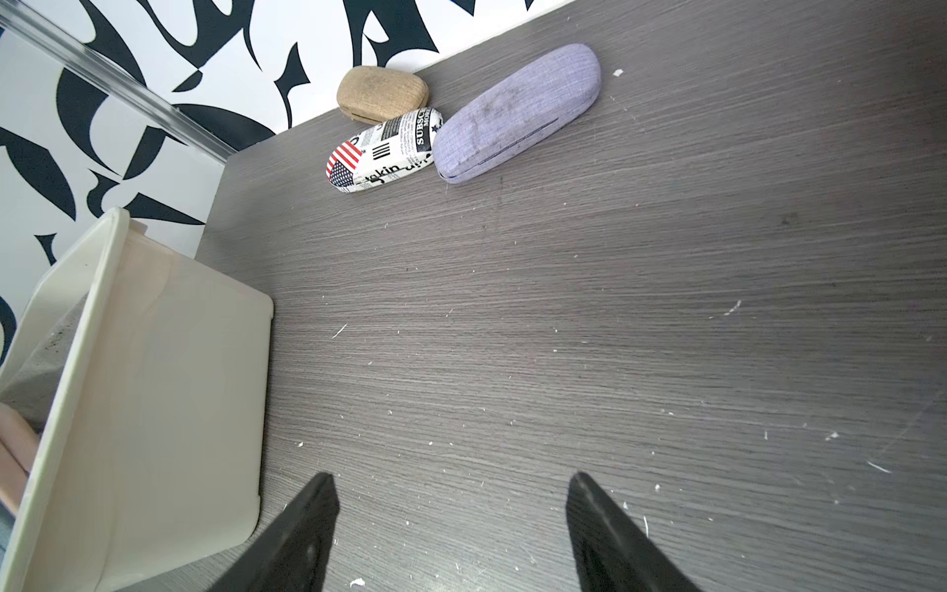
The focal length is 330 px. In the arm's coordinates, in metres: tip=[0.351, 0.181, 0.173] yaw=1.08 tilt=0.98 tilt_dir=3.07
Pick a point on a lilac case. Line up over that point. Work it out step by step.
Lilac case: pixel (550, 91)
Where the gripper would land: (579, 467)
Error right in the image ≈ 0.021 m (measured parallel to the ground, though from here the point appears left of the landing spot)
Error up in the image ≈ 0.268 m
Image right, in the arm's axes = (cos(yaw), sin(yaw)) = (cos(1.08), sin(1.08)) = (0.471, 0.882)
Image up, in the arm's axes = (-sin(yaw), cos(yaw)) = (-0.882, 0.471)
Move = error right × image right + error up × image up = 0.021 × (0.471, 0.882) + 0.268 × (-0.882, 0.471) = (-0.226, 0.145) m
New position = tip + move = (0.351, 0.181) + (-0.226, 0.145) = (0.125, 0.326) m
Length of the move = √((-0.226)² + 0.145²) = 0.269 m
Lined up already (within 0.02 m)? 0.269 ≥ 0.02, so no
